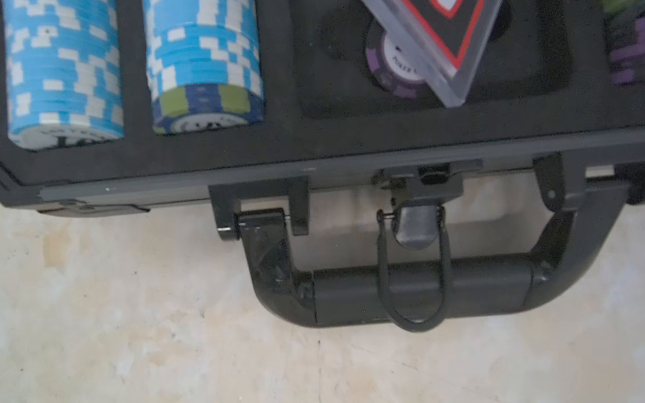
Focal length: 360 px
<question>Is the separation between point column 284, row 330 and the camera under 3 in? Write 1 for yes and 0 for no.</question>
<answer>0</answer>
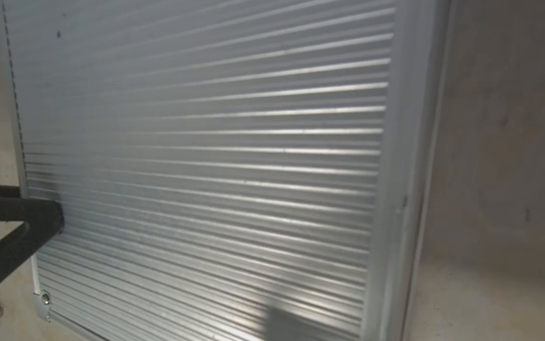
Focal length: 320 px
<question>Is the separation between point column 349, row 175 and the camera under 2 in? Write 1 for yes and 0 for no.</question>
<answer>0</answer>
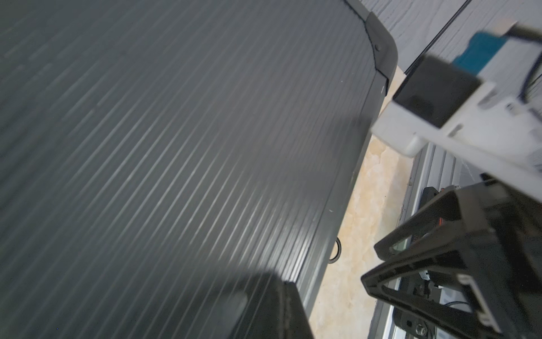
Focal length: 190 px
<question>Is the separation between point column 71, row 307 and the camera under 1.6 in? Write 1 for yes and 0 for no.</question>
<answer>0</answer>
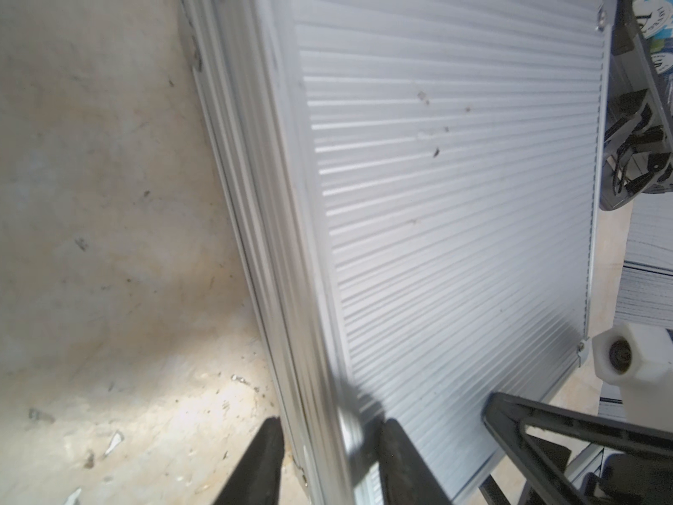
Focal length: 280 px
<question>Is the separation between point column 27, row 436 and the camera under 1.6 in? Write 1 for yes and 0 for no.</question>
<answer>0</answer>
